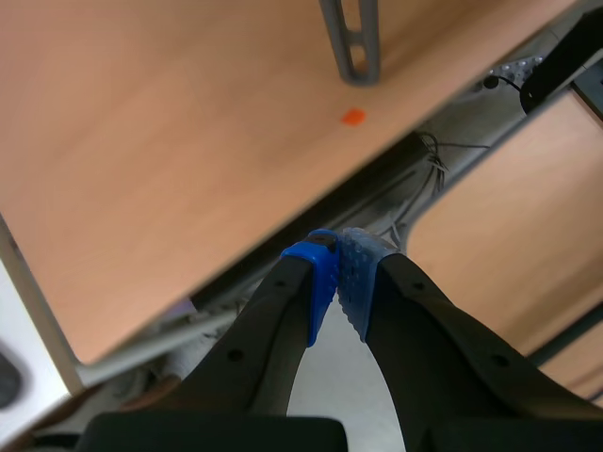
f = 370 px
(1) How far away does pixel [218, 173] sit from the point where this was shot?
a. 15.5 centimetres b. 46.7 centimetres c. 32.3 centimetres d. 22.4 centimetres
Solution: b
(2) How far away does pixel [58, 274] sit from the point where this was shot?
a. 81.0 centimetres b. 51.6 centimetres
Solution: b
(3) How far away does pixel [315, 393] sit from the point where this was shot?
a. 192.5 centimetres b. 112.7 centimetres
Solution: b
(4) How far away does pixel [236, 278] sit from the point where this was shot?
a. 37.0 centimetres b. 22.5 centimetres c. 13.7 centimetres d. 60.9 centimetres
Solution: d
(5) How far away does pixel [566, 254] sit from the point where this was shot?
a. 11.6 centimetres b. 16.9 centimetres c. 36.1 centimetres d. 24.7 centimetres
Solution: c
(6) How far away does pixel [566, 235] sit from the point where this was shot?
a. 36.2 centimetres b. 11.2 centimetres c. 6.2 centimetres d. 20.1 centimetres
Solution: a
